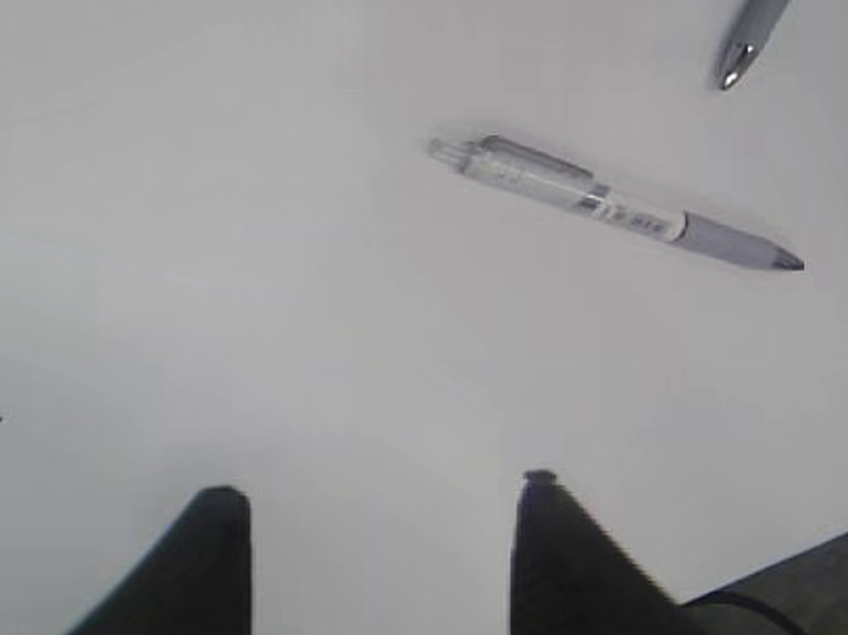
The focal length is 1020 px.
> What distance along the pointing axis separates the jaws from the grey pen? Measure in m.
0.233 metres.
> Is the grey pen on the left or right of the gripper as seen in the photo?
Right, that's it.
